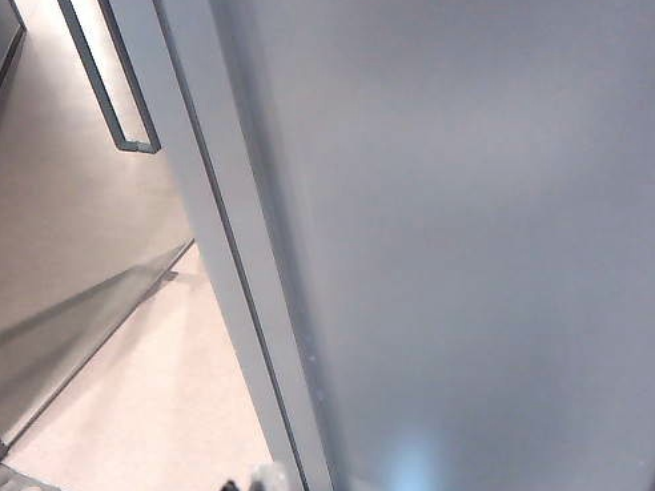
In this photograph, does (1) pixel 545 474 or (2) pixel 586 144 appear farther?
(1) pixel 545 474

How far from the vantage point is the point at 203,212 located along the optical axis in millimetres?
335

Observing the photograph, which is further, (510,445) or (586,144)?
(510,445)

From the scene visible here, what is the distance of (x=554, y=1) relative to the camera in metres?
0.21

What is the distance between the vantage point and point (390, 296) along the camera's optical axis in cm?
32.3

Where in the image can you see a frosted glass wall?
(482,206)

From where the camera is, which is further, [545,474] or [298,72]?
[545,474]

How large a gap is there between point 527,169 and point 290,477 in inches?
12.76

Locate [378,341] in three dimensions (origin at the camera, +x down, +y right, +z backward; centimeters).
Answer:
(5.5, 2.9, -34.9)

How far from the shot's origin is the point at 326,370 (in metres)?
0.39

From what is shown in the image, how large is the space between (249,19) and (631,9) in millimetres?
143

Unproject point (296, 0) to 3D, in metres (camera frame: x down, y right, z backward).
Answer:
(-0.097, -0.013, -0.243)

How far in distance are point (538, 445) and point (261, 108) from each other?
24.4cm

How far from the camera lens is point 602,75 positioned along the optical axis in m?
0.22

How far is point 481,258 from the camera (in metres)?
0.28

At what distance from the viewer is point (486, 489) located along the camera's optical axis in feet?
1.31

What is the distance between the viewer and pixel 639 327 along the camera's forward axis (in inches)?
10.81

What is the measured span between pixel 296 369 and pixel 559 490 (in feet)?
0.57
